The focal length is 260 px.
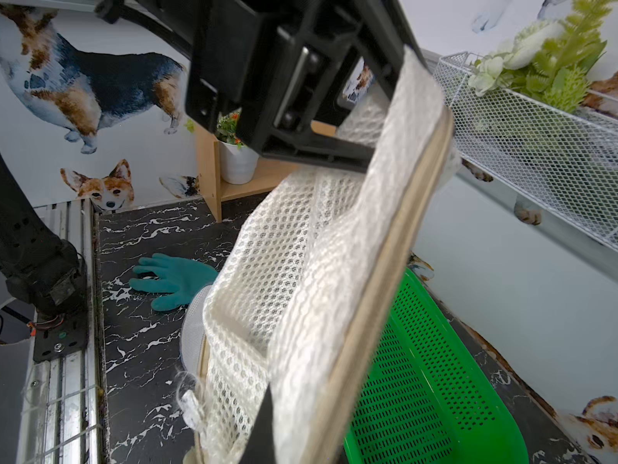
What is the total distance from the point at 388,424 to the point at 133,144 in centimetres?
81.2

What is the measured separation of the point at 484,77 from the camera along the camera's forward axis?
1.261ft

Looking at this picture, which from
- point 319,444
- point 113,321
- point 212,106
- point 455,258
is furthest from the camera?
point 455,258

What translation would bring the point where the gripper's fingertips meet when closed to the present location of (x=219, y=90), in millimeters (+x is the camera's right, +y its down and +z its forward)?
(-36, -113, 23)

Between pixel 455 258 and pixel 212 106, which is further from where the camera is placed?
pixel 455 258

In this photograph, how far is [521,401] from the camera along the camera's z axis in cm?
53.6

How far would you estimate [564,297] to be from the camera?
0.504 metres

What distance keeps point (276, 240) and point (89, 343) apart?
0.488 m

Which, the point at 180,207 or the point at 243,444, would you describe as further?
the point at 180,207

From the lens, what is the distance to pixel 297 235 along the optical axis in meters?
0.164

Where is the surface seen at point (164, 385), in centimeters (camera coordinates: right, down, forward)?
(-24.1, 23.8, 41.4)

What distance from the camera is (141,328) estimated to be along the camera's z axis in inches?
18.41

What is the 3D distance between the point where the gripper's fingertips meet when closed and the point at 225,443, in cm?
8.4

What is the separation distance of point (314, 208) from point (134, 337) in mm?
478

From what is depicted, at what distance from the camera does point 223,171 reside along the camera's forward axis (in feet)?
2.231

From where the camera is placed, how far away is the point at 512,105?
0.389 m

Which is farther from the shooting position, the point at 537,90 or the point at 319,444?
the point at 537,90

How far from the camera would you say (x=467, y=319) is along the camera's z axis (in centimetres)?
66.1

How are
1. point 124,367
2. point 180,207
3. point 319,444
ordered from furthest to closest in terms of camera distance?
point 180,207, point 124,367, point 319,444

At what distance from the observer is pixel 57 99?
1.710ft

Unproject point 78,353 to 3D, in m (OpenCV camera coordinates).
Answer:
(-0.395, 0.193, 0.417)

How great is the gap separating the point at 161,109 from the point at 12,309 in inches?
19.35

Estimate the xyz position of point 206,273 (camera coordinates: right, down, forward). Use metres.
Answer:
(-0.231, 0.087, 0.567)

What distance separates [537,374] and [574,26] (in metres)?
0.575

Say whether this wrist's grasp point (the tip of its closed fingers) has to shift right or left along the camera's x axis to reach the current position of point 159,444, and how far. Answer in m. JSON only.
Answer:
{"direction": "left", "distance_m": 0.214}

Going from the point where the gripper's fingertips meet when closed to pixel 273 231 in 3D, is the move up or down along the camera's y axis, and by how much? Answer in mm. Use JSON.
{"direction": "up", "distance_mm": 52}

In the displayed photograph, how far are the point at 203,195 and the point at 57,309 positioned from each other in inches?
16.53
